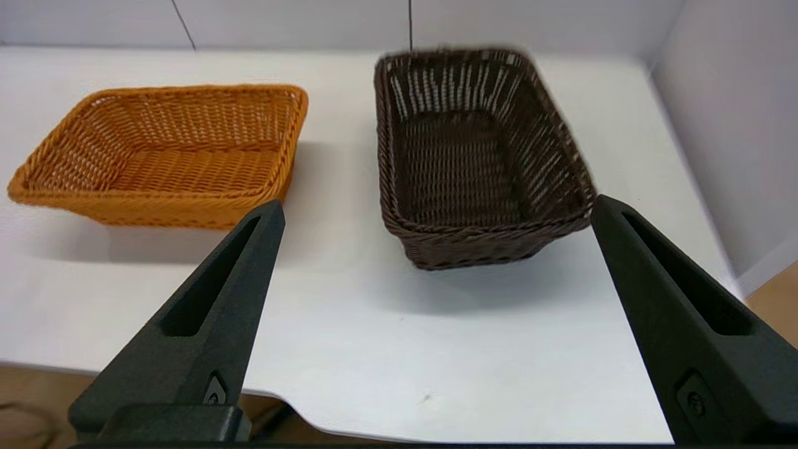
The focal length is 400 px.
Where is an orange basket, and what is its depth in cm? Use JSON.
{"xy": [162, 156], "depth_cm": 54.6}
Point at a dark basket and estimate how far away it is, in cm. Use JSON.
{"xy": [489, 192], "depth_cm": 47.5}
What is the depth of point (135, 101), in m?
0.515
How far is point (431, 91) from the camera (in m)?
0.530
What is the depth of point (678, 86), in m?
0.567
